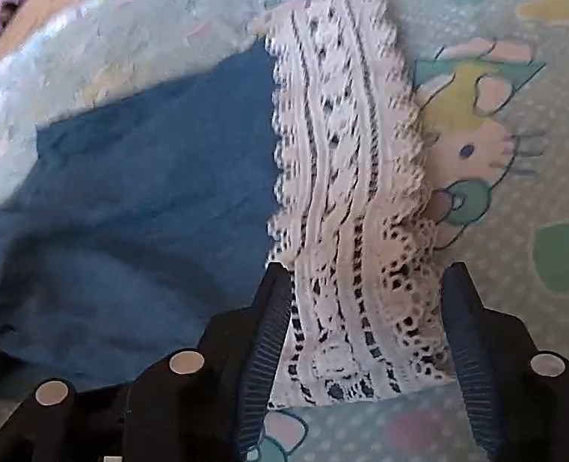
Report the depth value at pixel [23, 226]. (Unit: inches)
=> 12.5 in.
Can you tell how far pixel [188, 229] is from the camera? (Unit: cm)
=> 23.2 cm.
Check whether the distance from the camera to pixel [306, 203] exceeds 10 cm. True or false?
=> True.
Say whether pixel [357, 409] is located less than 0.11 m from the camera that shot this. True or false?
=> False.
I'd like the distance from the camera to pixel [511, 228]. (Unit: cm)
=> 14.9 cm.
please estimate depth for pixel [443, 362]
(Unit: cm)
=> 13.7 cm.
